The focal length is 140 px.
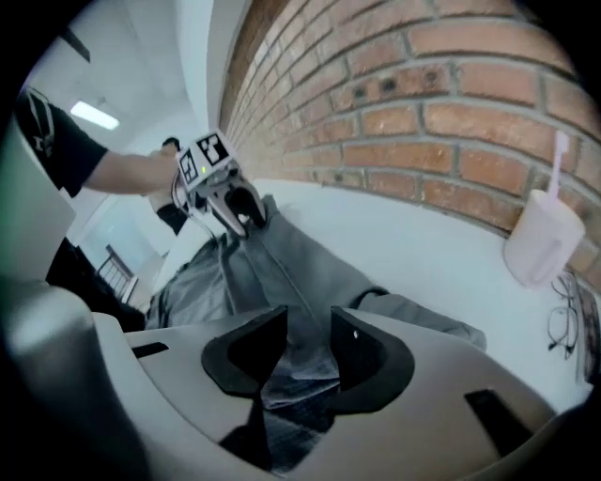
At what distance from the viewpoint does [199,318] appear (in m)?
0.170

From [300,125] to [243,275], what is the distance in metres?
0.442

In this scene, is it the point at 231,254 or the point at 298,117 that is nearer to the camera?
the point at 231,254

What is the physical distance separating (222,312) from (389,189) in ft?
1.235

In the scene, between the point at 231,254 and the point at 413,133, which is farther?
the point at 231,254

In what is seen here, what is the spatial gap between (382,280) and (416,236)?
0.096m

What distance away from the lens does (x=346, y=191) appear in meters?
0.371

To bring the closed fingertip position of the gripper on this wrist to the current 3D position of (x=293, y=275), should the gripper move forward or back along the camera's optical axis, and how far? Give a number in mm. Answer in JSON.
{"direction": "forward", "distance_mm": 80}

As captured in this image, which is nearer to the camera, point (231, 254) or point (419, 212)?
point (419, 212)

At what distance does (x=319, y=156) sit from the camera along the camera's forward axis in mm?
384

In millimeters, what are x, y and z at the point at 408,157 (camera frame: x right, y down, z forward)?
(178, -146, 198)

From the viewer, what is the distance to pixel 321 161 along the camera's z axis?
39.0cm

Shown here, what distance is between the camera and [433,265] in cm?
14.1

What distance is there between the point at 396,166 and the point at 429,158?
6.5 cm

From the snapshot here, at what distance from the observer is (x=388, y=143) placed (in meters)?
0.212

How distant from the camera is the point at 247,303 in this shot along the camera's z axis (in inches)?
6.72

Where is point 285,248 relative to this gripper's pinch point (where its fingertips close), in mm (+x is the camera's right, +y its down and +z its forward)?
(-32, -39, 133)

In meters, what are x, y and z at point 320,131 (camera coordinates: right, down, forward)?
(0.034, -0.288, 0.323)

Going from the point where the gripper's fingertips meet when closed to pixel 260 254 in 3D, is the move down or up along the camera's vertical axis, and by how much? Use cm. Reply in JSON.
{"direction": "up", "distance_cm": 2.8}

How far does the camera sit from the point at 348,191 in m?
0.365

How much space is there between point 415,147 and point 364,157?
0.370ft

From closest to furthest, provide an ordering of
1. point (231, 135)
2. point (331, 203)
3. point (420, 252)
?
1. point (420, 252)
2. point (331, 203)
3. point (231, 135)

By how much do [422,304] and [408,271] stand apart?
4.6 cm

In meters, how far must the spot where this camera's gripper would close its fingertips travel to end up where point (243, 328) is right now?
0.049

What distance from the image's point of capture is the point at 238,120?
713mm

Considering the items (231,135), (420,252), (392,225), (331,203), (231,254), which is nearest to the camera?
(420,252)

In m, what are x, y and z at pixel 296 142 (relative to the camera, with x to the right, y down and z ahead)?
(-0.040, -0.336, 0.429)
